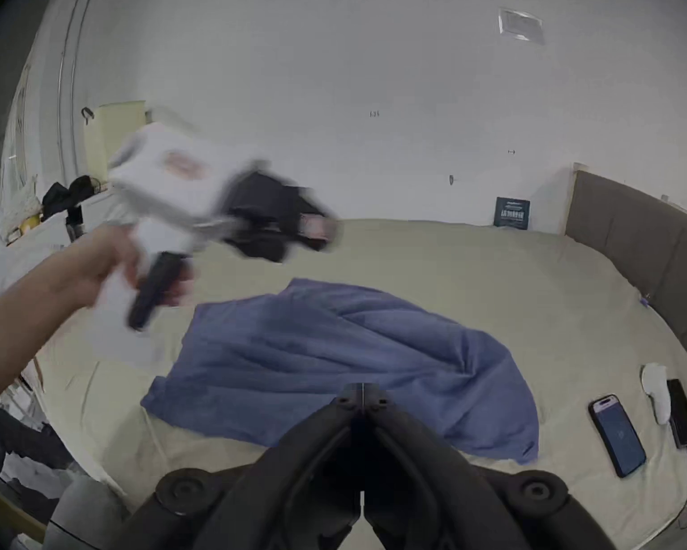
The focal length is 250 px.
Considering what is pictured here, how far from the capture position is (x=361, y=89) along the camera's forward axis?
0.90m

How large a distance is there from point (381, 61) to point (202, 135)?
99.7 centimetres

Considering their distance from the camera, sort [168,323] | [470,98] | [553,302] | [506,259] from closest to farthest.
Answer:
[553,302] → [168,323] → [506,259] → [470,98]

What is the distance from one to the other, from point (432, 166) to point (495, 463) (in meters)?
1.07

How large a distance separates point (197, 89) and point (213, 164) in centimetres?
46.7

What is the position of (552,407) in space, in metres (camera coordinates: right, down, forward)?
(0.315, 0.206, 0.265)

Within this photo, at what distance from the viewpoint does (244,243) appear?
0.24 meters

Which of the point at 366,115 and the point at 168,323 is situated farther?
the point at 366,115

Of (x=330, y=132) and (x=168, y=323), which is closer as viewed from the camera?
(x=168, y=323)

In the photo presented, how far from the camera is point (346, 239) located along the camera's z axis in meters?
0.89

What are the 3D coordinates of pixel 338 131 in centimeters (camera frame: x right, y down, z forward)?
(-3.3, -63.4, 101.4)

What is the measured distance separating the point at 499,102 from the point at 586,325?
952 mm

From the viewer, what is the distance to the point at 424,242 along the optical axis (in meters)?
0.84

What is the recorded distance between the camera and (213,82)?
980 mm

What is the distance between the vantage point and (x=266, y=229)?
228mm

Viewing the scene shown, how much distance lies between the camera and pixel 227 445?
0.27 metres

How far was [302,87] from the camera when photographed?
93.9cm

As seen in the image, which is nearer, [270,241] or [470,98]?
[270,241]

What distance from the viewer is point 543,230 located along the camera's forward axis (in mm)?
979

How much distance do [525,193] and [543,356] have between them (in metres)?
0.92

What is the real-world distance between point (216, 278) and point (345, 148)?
2.515ft

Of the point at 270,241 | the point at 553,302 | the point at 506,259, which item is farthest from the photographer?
the point at 506,259

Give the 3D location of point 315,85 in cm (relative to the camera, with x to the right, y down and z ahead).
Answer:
(-13.9, -83.5, 92.5)
